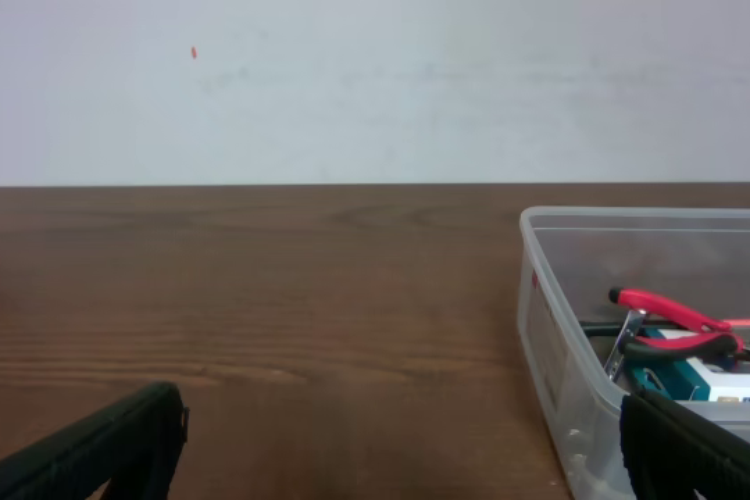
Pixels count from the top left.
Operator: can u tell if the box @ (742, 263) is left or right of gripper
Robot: Right
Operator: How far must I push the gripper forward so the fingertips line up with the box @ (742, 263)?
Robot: Approx. 9.7 inches
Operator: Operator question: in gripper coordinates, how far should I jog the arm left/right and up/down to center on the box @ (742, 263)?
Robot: Right 10.6 inches; down 3.7 inches
